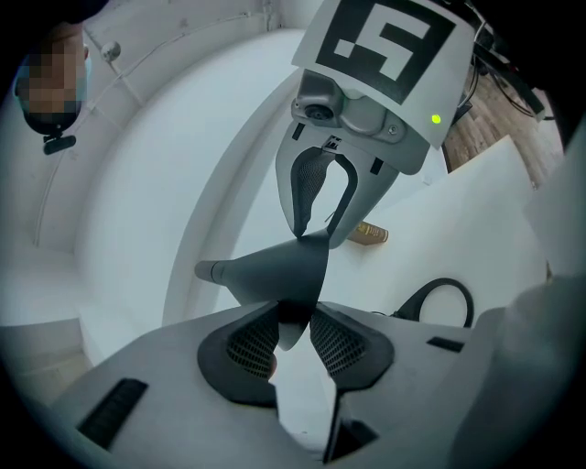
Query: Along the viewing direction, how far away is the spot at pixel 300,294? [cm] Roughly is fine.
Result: About 11 cm.
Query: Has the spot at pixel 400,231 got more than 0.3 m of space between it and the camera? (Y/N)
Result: Y.
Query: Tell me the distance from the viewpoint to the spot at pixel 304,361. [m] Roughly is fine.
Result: About 0.50 m.
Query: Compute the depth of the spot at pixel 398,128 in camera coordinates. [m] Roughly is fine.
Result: About 0.06 m.
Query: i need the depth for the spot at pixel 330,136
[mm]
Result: About 91 mm.
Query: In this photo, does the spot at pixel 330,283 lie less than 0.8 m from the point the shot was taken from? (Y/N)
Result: Y.
